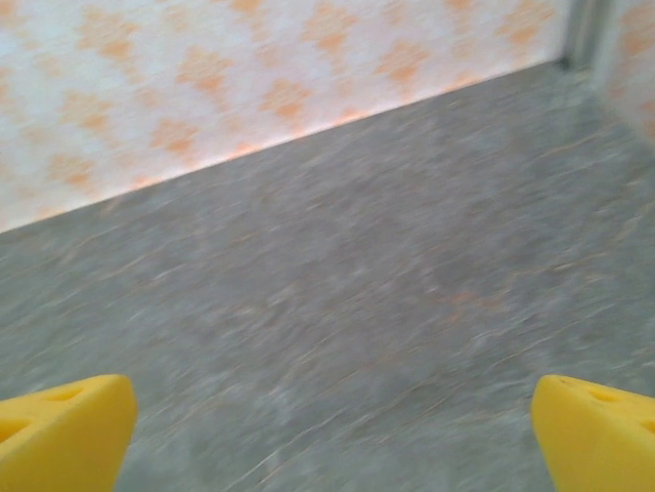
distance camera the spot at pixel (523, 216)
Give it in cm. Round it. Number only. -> 33
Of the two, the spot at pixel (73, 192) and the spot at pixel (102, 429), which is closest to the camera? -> spot at pixel (102, 429)
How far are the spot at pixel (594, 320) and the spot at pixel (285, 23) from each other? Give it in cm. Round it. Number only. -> 39
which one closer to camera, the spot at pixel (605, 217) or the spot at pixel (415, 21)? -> spot at pixel (605, 217)
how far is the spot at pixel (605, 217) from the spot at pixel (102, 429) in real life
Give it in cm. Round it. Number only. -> 36
